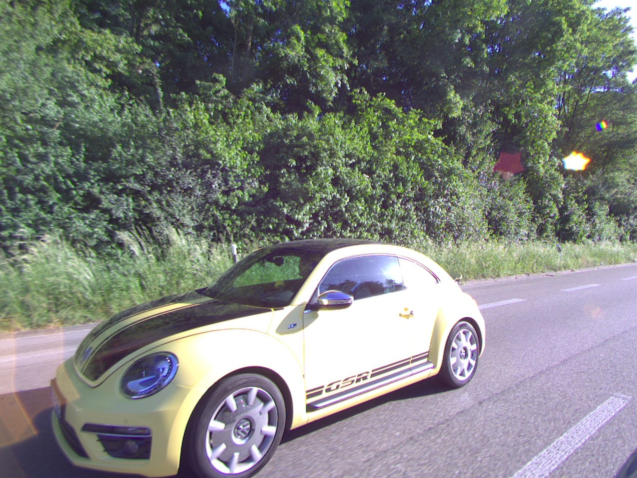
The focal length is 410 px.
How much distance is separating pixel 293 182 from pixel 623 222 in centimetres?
3839

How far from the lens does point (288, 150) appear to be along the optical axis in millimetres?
13099

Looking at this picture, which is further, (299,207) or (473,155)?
(473,155)

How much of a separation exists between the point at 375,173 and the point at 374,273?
11.4 m

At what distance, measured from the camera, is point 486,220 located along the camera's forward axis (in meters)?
20.3

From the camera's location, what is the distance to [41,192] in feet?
29.6

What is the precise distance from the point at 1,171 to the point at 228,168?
16.3 feet

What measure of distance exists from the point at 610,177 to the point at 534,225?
15065 millimetres

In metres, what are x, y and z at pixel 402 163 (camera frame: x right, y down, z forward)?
(3.35, -2.87, 16.05)

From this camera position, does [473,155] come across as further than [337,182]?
Yes

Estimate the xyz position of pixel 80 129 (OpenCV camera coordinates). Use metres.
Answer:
(-6.00, -2.65, 10.47)

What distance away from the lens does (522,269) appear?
16.9 metres

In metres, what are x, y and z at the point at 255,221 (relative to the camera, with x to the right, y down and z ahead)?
(-1.78, -0.48, 11.57)

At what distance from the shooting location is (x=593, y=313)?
8.15m

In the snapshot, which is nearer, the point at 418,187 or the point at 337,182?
the point at 337,182

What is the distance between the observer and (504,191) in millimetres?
22835

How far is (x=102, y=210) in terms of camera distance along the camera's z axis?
967 cm

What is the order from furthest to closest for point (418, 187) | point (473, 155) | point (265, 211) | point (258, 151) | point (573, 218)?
point (573, 218) → point (473, 155) → point (418, 187) → point (258, 151) → point (265, 211)

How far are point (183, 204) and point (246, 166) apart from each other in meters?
2.33

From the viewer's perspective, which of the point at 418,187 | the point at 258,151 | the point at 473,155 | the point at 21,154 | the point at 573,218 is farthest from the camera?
the point at 573,218

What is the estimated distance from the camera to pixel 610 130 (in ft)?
109

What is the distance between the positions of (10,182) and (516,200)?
22.7 metres

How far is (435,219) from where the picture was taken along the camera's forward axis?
17.0 meters
